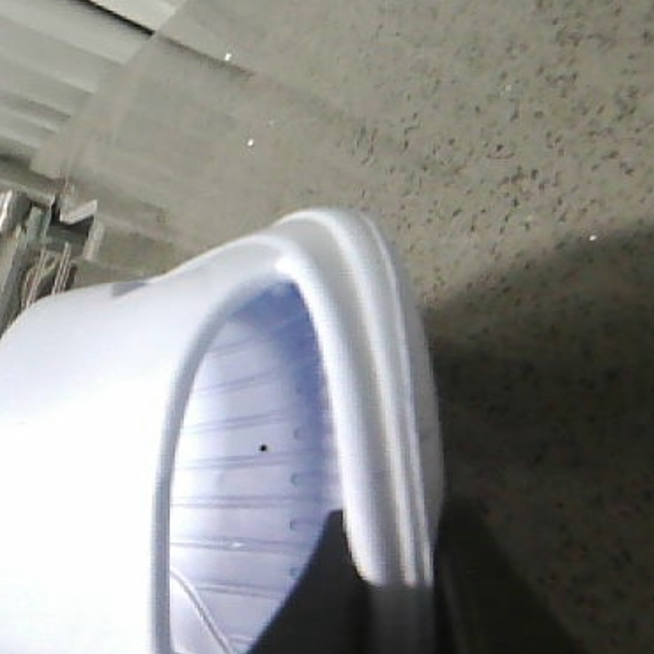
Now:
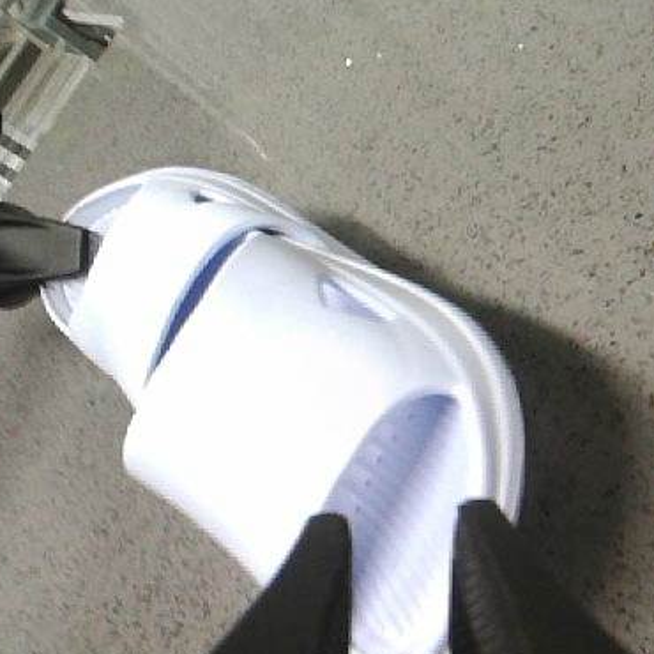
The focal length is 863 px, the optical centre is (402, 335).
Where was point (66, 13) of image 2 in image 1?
[61, 218]
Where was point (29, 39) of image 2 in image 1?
[48, 256]
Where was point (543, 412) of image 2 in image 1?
[459, 393]
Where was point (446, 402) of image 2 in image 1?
moved
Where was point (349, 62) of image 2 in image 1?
[251, 142]
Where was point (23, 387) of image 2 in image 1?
hidden
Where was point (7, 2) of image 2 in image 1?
[11, 229]
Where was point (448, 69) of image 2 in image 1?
[323, 102]
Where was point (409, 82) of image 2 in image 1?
[296, 131]
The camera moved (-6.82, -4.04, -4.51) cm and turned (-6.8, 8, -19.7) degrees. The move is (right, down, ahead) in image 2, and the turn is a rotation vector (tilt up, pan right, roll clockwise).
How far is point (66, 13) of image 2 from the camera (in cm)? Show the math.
Same point in image 1: (61, 218)
Lens distortion: small
With the camera's turn undone = (61, 218) rotated by (6.8, -8, 19.7) degrees = (-13, -40)
Parallax in x = -13 - 66 = -79 px
Pixels from centre = -13 - 402 = -415 px
Depth = (focal length × move right - pixels from centre × move ahead) / parallax = (863 × (-6.82) - (-415) × (-4.51)) / (-79) = (-5885.66 - 1871.65) / (-79) = -7757.31 / (-79) = 98.2 cm
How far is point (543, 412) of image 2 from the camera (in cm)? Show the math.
Same point in image 1: (459, 393)
Lens distortion: small
With the camera's turn undone = (459, 393) rotated by (6.8, -8, 19.7) degrees = (335, 288)
Parallax in x = 335 - 543 = -208 px
Pixels from centre = 335 - 402 = -67 px
Depth = (focal length × move right - pixels from centre × move ahead) / parallax = (863 × (-6.82) - (-67) × (-4.51)) / (-208) = (-5885.66 - 302.17) / (-208) = -6187.83 / (-208) = 29.7 cm
